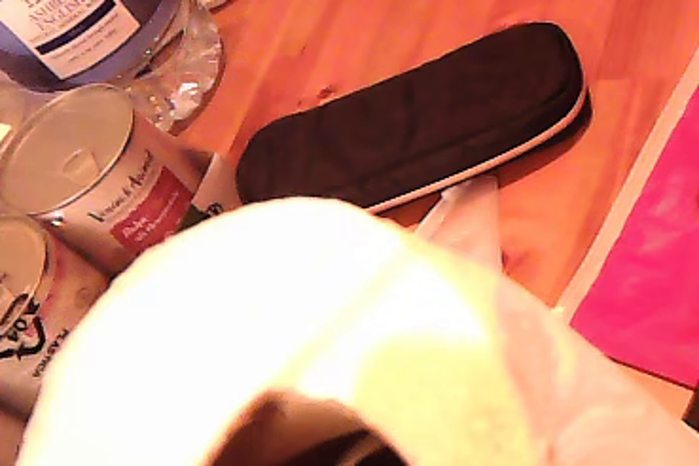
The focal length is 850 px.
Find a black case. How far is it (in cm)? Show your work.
Location: (413, 114)
Edges: (243, 202), (582, 66)
Apparent size = √((582 - 243)² + (202 - 66)²) = 365 px
Actual size ≈ 23.4 cm
Distance from the camera = focal length × actual size / apparent size = 850 × 23.4 / 365 = 54.5 cm
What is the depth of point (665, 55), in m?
0.55
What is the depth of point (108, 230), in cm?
52.8
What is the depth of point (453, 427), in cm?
10.7
